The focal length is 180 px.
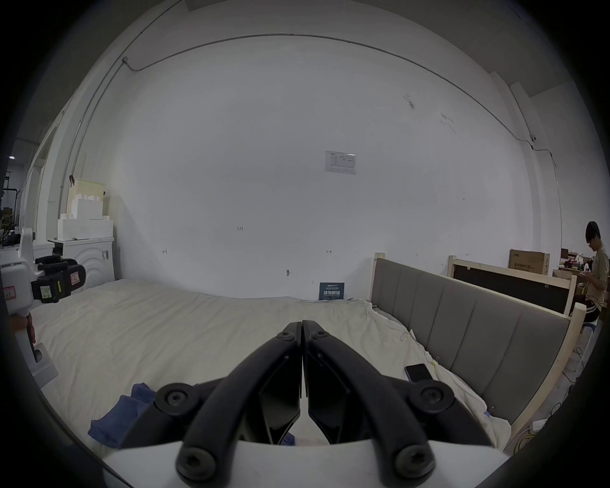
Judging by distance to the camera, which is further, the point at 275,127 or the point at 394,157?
the point at 394,157

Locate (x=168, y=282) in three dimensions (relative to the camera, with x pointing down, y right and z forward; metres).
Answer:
(0.306, -1.091, 1.149)

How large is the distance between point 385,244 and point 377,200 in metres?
0.329

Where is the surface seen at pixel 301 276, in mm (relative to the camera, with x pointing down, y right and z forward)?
(220, -23, 1227)

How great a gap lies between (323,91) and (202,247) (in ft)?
5.157

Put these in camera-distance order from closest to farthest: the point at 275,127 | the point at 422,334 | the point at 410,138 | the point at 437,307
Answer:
1. the point at 437,307
2. the point at 422,334
3. the point at 275,127
4. the point at 410,138

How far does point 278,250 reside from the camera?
120.5cm

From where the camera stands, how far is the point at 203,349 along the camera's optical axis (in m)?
0.528

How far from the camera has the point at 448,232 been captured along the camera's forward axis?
130.4 centimetres

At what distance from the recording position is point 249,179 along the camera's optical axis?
1161 millimetres

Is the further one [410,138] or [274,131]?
[410,138]

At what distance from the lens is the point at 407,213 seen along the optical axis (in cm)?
126.2

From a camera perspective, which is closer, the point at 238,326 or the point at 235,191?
the point at 238,326

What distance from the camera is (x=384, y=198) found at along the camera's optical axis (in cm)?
124.0

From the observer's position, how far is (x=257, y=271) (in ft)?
3.941

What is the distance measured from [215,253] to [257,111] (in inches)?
44.14

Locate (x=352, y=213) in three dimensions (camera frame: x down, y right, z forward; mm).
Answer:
(-215, 332, 1229)

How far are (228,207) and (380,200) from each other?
3.585 feet

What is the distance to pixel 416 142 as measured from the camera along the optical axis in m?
1.233

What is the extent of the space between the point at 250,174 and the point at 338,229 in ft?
2.385

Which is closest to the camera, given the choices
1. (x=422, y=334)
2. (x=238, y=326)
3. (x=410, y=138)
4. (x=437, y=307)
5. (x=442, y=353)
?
(x=442, y=353)

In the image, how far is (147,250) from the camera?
1122mm

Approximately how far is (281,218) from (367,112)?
1.145 m
